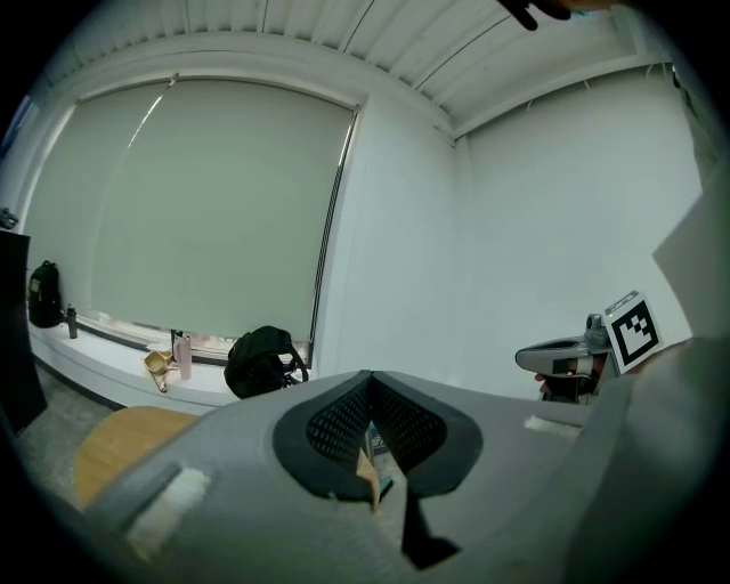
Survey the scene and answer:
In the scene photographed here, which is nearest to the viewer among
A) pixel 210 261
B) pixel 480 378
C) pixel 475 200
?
pixel 210 261

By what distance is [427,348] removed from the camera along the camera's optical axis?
126.4 cm

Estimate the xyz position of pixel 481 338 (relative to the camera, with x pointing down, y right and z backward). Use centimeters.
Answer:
(36.1, 83.6, -110.4)

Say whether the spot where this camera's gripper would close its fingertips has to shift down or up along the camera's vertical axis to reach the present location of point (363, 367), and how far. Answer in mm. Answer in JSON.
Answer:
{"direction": "down", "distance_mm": 441}

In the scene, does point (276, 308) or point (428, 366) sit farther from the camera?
point (428, 366)

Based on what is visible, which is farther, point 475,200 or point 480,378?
point 475,200

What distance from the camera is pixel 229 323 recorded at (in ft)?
2.804

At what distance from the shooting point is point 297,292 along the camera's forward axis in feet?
3.392

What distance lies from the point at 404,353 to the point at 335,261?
77.8 centimetres

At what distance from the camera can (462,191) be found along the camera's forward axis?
4.308 feet

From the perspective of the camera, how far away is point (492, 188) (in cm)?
110.5

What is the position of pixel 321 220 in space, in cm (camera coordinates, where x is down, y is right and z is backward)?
(-44.9, -30.4, -106.8)

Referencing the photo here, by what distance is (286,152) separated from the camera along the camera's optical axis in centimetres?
91.1

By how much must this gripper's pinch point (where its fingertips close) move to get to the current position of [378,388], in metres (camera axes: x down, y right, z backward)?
(0.008, -0.001, 0.013)

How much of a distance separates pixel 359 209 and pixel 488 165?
1.246 metres

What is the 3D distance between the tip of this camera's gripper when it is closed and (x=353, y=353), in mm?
942

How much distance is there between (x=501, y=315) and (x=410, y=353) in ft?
2.284

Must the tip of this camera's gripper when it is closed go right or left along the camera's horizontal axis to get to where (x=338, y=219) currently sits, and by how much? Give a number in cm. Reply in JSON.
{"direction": "left", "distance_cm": 17.6}

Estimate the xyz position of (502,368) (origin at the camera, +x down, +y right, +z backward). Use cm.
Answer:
(54.2, 91.1, -93.1)

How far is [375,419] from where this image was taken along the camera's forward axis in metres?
0.097

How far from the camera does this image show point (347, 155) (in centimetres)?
103.3

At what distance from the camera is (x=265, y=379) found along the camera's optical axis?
74.0 centimetres

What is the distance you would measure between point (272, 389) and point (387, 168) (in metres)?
1.514

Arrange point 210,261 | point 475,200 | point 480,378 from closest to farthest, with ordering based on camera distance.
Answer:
point 210,261 < point 480,378 < point 475,200

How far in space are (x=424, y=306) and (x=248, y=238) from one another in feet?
4.080

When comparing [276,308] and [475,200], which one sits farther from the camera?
[475,200]

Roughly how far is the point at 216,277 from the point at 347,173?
99.5 centimetres
